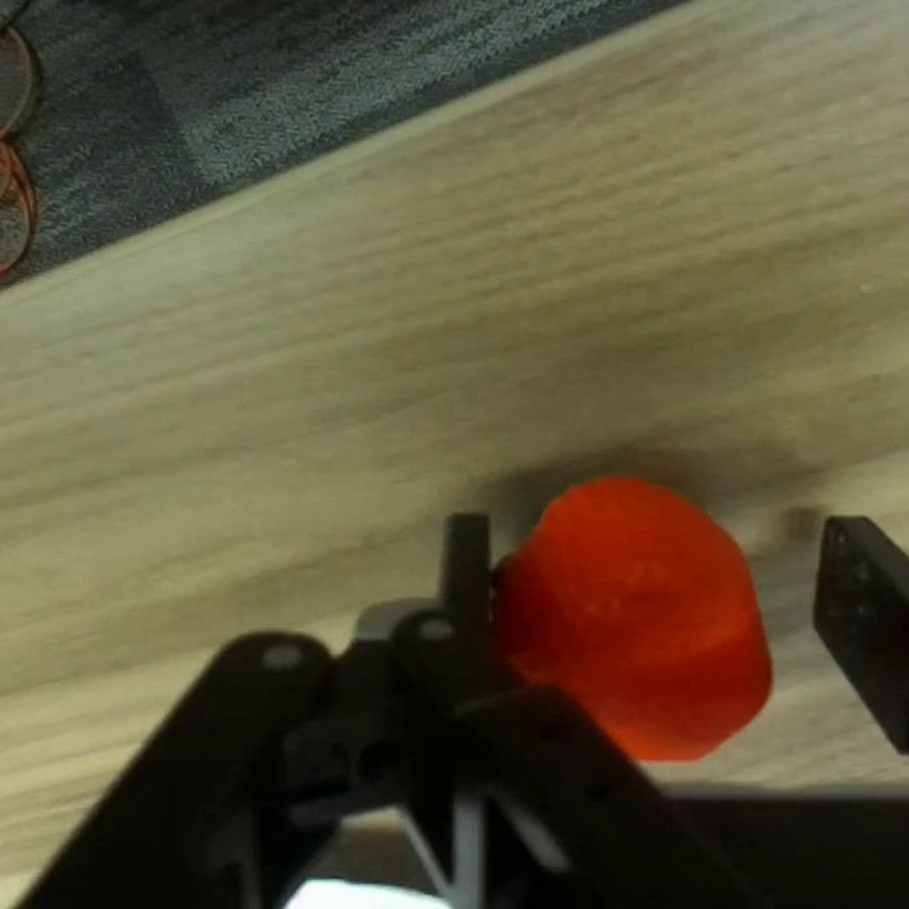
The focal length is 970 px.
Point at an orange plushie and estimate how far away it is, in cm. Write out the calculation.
Position in the image: (628, 612)
Opposite edges: (532, 534), (763, 704)
Apparent size = √((763 - 532)² + (704 - 534)²) = 287 px
Physical size ≈ 4.2 cm
Distance = focal length · physical size / apparent size = 970 · 4.2 / 287 = 14.2 cm
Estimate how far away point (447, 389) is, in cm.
17.4
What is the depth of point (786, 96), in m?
0.151
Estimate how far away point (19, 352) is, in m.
0.177
